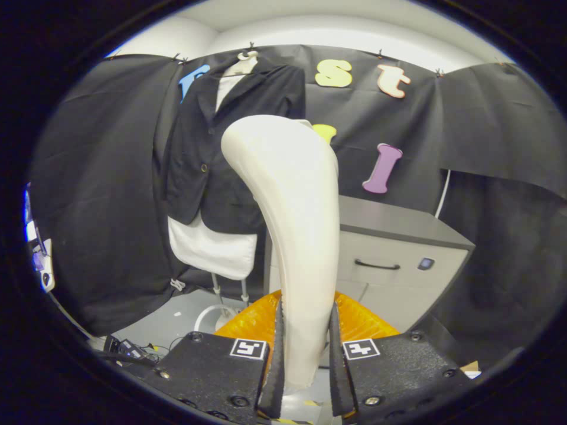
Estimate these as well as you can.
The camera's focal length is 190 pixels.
1. How far away from the viewer does the jacket at pixel (191, 150) sit? [cm] Reply in plain English.
The estimated depth of the jacket at pixel (191, 150) from the camera is 49.5 centimetres.
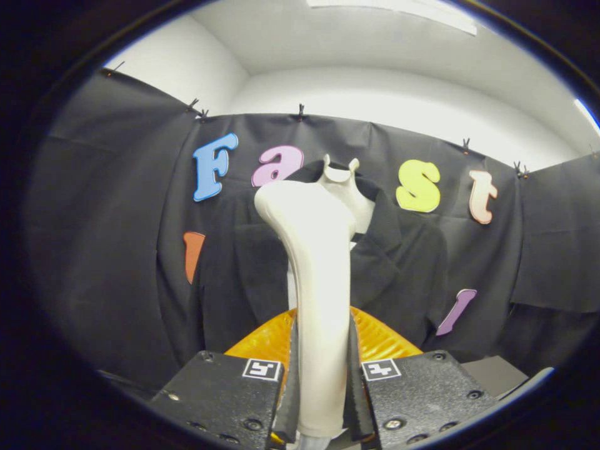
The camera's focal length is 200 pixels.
2. How far away from the viewer does pixel (271, 90) sit? [cm] Reply in plain English.
The estimated depth of pixel (271, 90) from the camera is 98.6 centimetres.
